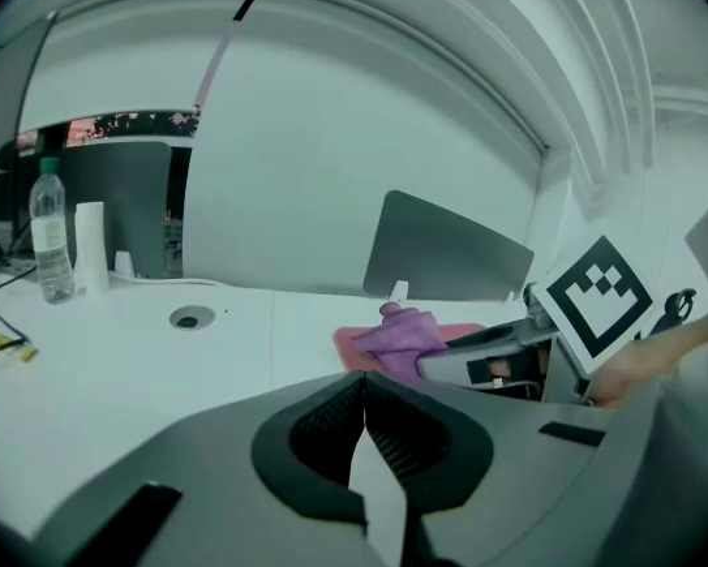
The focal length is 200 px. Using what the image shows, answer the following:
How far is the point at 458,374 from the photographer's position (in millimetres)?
144

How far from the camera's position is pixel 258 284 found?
0.620m

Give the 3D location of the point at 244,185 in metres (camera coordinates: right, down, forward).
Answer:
(-0.322, -0.283, 0.498)

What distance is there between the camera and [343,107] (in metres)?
0.492

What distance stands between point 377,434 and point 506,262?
762 mm

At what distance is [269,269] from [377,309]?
394 millimetres

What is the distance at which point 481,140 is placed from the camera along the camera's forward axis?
0.680 meters

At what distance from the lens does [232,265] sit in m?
0.569

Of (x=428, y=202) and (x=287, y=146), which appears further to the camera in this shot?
(x=287, y=146)

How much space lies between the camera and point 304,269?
653 mm

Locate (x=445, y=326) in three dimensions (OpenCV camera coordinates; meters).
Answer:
(0.198, 0.095, 0.401)

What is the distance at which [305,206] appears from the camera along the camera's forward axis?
0.579 meters

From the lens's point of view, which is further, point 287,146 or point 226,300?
point 287,146

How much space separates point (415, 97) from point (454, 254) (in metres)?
0.611

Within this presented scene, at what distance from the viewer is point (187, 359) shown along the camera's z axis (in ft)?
0.578

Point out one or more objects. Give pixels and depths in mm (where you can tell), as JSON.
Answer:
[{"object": "cloth", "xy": [400, 336], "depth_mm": 194}, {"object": "clear bottle", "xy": [52, 235]}]

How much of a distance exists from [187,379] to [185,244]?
534 millimetres

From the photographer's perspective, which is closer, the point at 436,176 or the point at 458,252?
the point at 458,252
